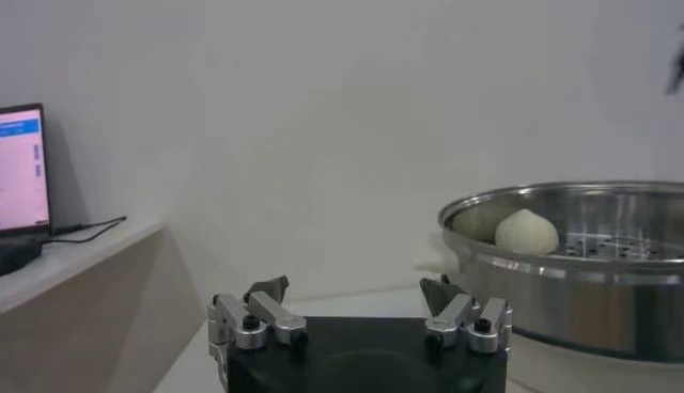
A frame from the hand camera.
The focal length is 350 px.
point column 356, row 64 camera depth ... 65.0 cm.
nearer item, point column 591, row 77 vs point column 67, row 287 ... Point column 591, row 77.
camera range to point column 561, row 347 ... 27.5 cm.
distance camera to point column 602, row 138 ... 64.5 cm.
